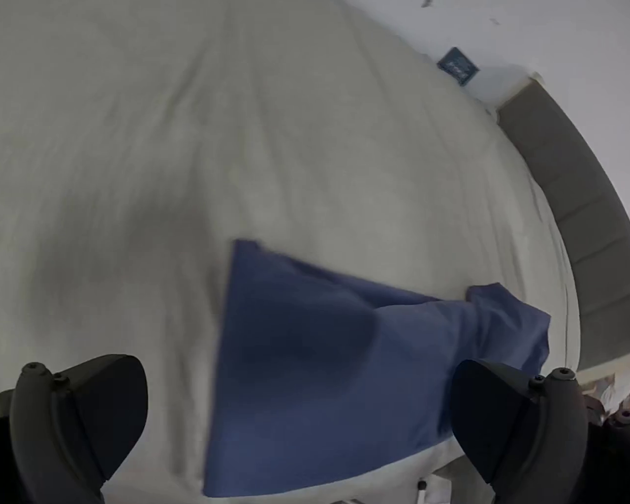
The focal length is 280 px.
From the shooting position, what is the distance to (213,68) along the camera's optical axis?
216mm

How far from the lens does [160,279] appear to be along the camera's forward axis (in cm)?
14.2

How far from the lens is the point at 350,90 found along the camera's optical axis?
0.333 metres

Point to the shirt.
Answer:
[320, 374]

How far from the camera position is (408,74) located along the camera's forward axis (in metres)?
0.530

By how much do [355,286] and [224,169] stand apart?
132mm

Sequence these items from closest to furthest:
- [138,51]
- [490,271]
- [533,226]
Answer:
[138,51] → [490,271] → [533,226]

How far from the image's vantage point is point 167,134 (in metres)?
0.171

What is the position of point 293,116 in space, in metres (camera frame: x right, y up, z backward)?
(-0.021, 0.131, -0.249)

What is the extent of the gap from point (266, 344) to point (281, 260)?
0.057 m

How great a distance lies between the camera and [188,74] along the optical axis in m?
0.198

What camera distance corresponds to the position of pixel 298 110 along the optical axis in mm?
256

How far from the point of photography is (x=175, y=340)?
0.136 metres

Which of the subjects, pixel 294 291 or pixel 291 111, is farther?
pixel 291 111

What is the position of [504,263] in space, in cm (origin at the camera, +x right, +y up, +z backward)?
(32.9, -2.7, -41.8)

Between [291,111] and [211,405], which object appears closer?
[211,405]

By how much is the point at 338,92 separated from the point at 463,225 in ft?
0.826

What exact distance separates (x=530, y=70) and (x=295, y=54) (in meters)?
1.311
